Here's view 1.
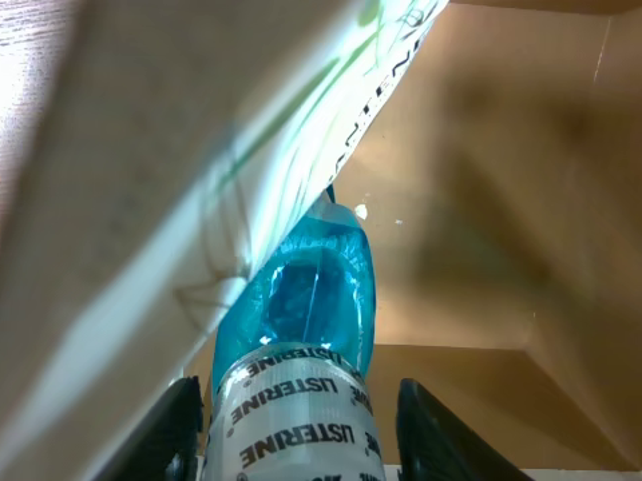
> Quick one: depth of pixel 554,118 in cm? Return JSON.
{"result_cm": 22.1}
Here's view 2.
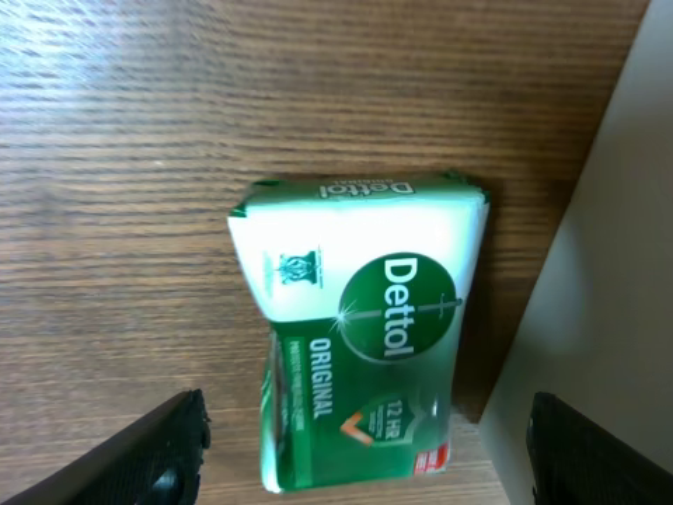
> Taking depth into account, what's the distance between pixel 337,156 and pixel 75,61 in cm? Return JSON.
{"result_cm": 6.3}
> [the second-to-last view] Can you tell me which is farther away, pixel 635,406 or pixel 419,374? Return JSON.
{"result": "pixel 419,374"}
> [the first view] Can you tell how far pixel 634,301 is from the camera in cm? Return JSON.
{"result_cm": 18.5}
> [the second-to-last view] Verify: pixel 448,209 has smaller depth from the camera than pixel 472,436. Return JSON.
{"result": false}
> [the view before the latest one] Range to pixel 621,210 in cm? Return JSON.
{"result_cm": 19.6}
